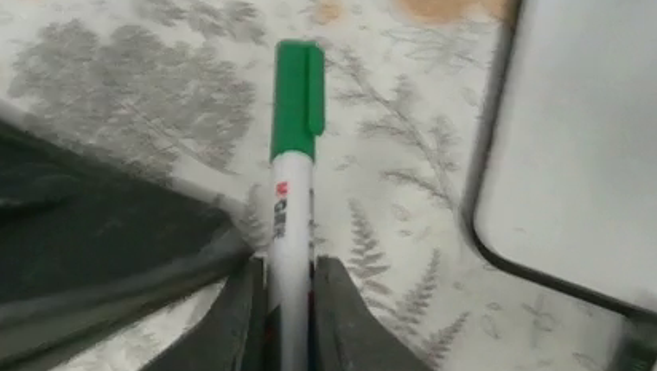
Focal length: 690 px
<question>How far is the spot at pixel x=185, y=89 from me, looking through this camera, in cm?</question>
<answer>34.5 centimetres</answer>
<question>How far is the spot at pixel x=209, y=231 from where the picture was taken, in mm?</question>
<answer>131 millimetres</answer>
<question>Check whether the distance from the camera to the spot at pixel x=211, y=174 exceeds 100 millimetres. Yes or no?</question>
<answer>yes</answer>
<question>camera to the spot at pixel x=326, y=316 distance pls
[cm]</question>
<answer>10.6 centimetres</answer>
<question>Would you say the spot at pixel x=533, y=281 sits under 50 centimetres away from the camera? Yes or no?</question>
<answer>yes</answer>
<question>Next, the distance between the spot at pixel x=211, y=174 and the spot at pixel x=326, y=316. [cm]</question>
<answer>22.9 centimetres</answer>
